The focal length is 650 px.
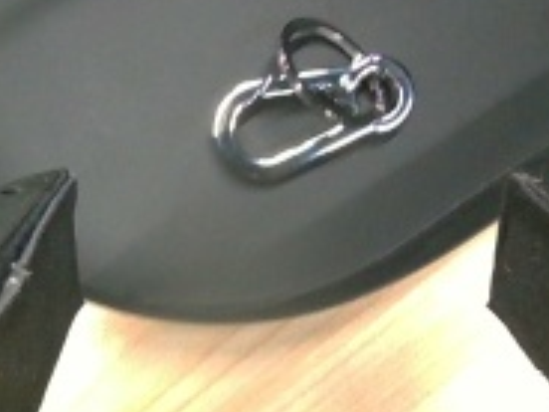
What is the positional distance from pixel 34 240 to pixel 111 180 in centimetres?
6.9

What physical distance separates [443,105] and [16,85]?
104mm

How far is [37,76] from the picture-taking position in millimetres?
148

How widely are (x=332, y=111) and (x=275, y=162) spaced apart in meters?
0.019

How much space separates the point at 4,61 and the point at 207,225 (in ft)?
0.203

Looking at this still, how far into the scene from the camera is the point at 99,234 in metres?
0.147

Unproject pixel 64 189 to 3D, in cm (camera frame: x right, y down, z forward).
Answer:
(-3.1, -0.2, 9.2)

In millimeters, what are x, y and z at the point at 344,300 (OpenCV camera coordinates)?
(16, 21, 152)

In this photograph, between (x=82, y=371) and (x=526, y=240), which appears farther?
(x=82, y=371)

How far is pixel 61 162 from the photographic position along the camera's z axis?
0.483ft

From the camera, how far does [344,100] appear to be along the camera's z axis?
0.159 meters

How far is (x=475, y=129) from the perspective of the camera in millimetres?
164

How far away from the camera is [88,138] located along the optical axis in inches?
5.86

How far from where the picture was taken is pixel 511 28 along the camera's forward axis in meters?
0.168

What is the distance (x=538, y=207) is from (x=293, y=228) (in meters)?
0.071

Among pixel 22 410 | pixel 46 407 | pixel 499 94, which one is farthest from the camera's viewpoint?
pixel 499 94

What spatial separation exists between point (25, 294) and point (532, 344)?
0.069 m

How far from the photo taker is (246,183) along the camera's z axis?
153mm

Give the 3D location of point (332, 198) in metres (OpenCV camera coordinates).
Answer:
(0.013, -0.002, 0.156)

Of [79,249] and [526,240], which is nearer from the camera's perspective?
[526,240]

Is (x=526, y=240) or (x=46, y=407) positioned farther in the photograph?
(x=46, y=407)

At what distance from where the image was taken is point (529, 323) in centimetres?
9.5

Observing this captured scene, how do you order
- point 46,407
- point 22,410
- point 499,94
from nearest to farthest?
point 22,410, point 46,407, point 499,94
